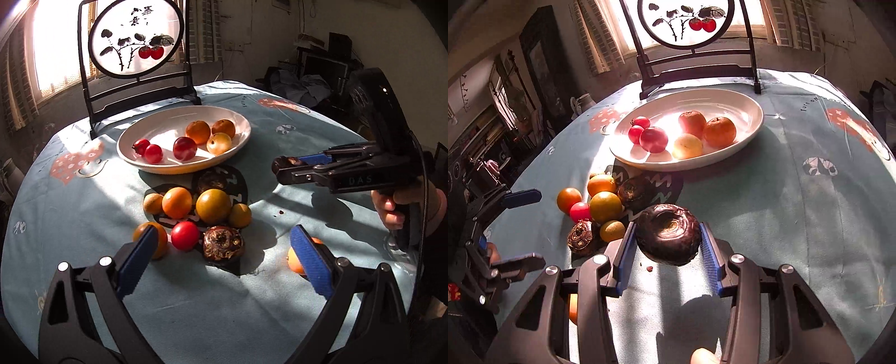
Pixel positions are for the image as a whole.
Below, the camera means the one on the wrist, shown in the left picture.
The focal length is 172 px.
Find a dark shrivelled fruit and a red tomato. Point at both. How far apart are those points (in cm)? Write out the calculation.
Dark shrivelled fruit: pixel (223, 243), depth ≈ 15.4 cm
Red tomato: pixel (184, 235), depth ≈ 15.8 cm
Difference across the image ≈ 3.8 cm
Depth difference = 15.8 - 15.4 = 0.4 cm
Total distance = √(difference across the image² + depth difference²) = √(3.8² + 0.4²) = 3.8 cm
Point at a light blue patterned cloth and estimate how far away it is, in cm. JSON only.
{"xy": [84, 210], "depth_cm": 19.0}
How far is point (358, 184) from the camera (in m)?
0.105
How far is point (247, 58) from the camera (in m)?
1.173
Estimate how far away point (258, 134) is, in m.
0.350
